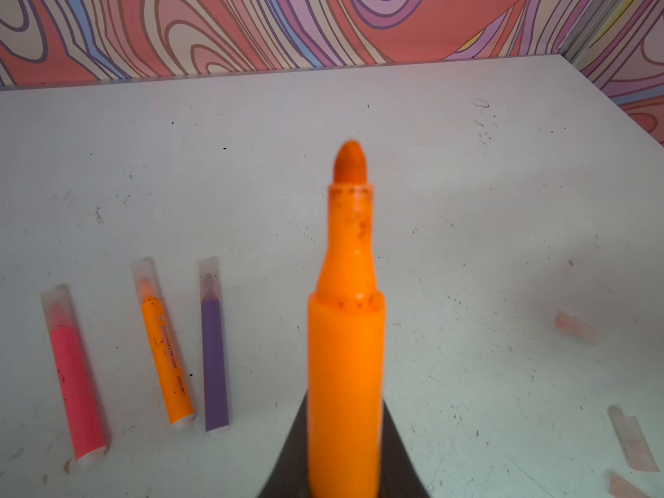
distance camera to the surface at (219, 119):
37 cm
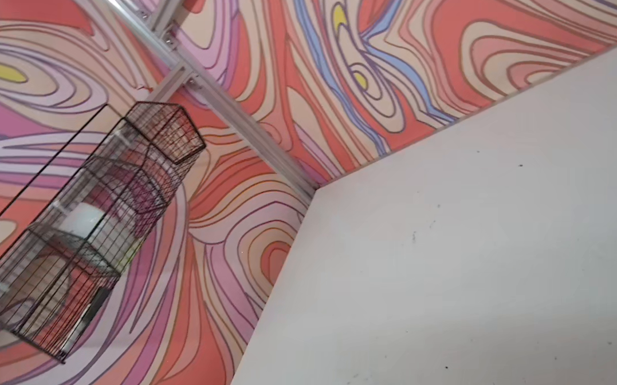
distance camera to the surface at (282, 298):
68 cm
